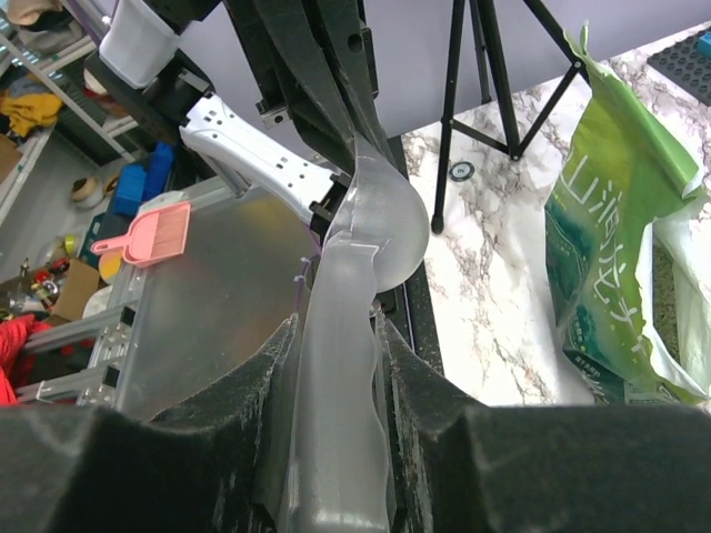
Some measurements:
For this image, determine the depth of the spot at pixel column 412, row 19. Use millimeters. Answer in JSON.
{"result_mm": 655}
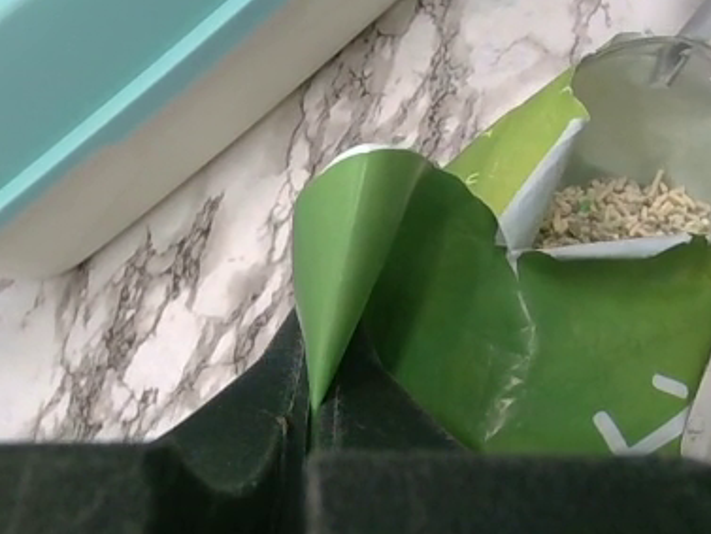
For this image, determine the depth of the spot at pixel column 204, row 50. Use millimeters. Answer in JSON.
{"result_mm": 371}
